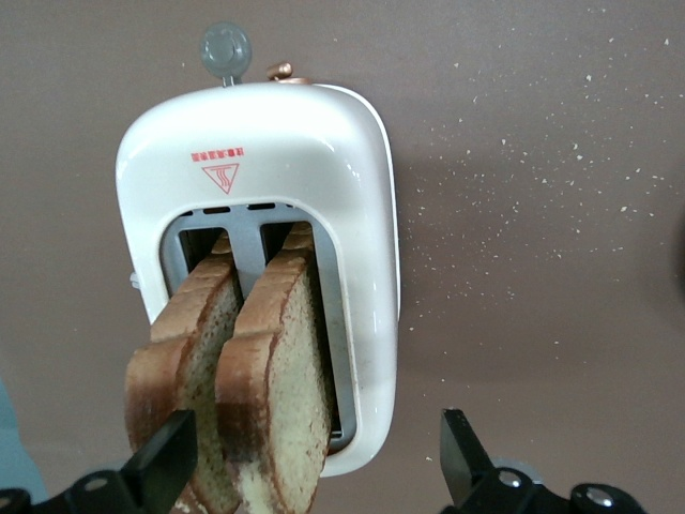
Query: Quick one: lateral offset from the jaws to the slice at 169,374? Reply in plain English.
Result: Laterally, the slice at 169,374 lies away from the gripper tips by 5.6 centimeters left.
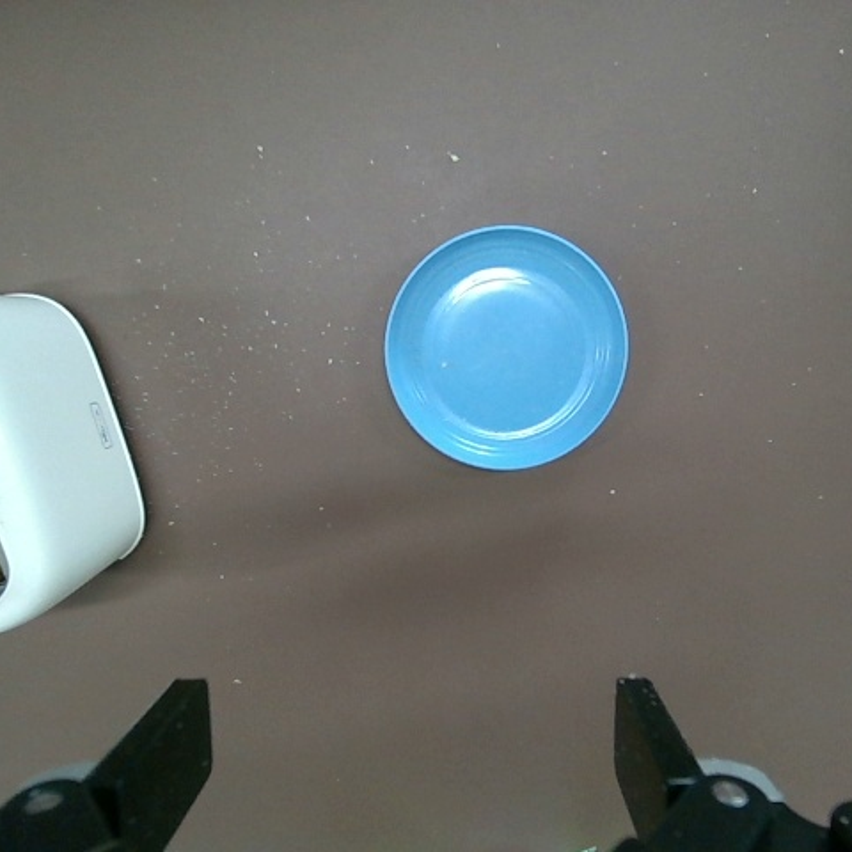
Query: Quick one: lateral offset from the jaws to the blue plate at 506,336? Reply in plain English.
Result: Laterally, the blue plate at 506,336 lies away from the gripper tips by 5.0 centimeters right.
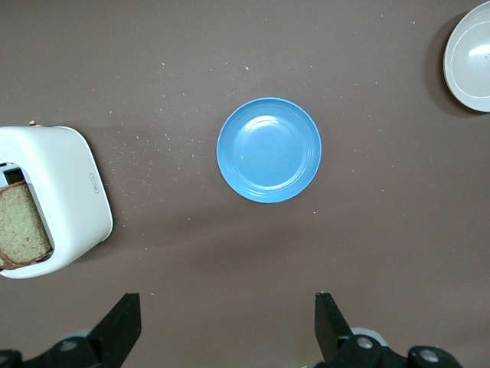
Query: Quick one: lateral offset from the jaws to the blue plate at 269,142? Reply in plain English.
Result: Laterally, the blue plate at 269,142 lies away from the gripper tips by 5.2 centimeters right.
